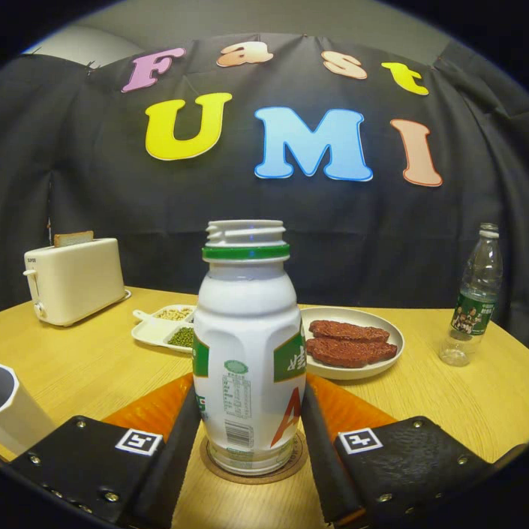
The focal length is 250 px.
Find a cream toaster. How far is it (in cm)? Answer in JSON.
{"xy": [73, 280], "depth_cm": 42.0}
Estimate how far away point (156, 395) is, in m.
0.110
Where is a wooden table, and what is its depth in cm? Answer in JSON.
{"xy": [82, 360], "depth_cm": 30.3}
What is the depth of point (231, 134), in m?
0.669
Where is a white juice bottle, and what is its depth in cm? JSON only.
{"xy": [248, 345], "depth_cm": 9.3}
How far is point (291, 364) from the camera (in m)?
0.102
